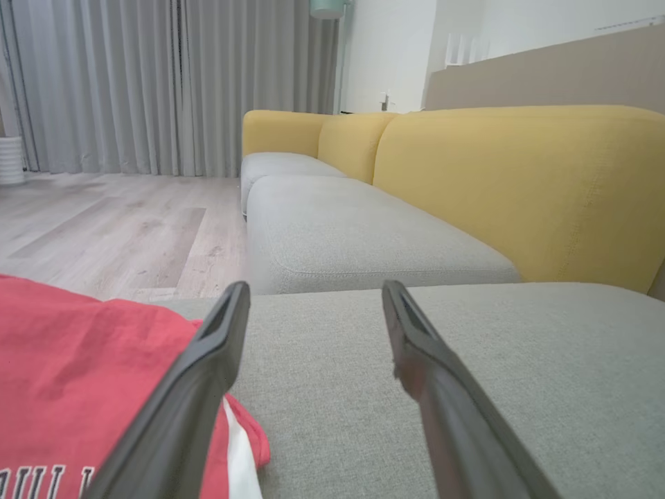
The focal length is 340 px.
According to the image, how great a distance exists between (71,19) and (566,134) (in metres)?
3.75

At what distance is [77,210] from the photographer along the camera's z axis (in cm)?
192.8

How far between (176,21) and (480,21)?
8.404 ft

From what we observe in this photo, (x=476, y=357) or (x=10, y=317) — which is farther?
(x=476, y=357)

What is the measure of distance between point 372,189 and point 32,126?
10.862 ft

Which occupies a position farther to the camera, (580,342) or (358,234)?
(358,234)

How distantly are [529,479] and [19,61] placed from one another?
13.440 feet

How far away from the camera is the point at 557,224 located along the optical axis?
73.0 centimetres

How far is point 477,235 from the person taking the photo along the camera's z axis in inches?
37.39

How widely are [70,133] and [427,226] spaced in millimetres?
3495

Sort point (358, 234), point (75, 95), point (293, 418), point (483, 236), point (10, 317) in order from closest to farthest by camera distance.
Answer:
point (10, 317)
point (293, 418)
point (358, 234)
point (483, 236)
point (75, 95)

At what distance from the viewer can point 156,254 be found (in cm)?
142.7

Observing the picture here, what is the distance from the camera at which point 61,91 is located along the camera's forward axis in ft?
9.28

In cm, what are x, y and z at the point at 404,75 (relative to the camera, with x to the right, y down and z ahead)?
(41.6, -101.3, 203.4)

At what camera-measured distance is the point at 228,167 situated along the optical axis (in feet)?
11.24

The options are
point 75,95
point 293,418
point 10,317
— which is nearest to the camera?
point 10,317

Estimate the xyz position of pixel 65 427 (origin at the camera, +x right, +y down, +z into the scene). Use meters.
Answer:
(-0.135, 0.090, 0.155)

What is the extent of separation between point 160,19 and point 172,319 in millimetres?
3634

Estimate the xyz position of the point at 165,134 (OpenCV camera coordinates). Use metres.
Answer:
(-1.602, -1.106, 3.185)

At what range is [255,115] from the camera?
2638mm

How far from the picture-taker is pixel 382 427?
0.24 meters

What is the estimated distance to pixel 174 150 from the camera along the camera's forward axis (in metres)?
3.25

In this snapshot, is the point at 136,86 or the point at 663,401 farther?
the point at 136,86
